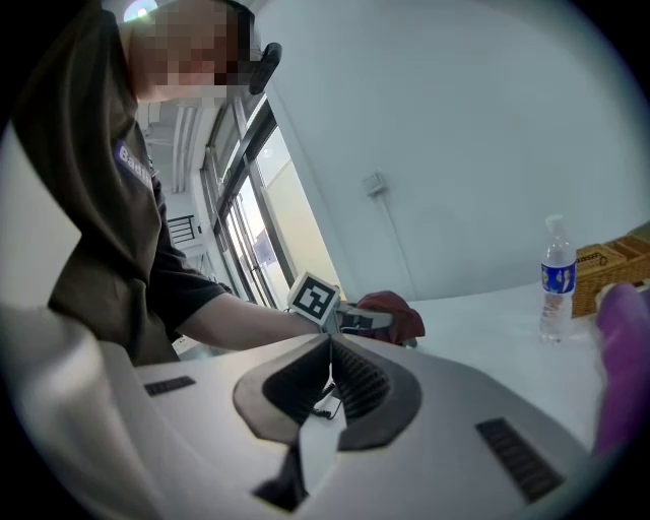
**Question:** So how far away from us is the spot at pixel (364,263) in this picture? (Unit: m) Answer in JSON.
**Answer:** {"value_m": 0.73}

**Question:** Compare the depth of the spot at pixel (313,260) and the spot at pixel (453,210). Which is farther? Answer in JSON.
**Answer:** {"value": "spot at pixel (313,260)"}

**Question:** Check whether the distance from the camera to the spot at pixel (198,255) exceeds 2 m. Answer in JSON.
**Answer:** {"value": true}

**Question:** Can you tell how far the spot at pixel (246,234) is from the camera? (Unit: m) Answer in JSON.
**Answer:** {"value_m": 2.10}

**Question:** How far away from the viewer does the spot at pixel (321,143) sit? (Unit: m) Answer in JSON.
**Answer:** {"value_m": 0.68}

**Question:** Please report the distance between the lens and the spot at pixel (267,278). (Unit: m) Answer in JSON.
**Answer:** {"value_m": 2.11}

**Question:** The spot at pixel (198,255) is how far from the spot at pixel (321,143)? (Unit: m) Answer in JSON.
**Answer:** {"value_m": 4.63}

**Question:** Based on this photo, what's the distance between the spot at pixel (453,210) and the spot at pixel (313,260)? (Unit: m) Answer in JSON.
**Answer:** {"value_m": 1.15}

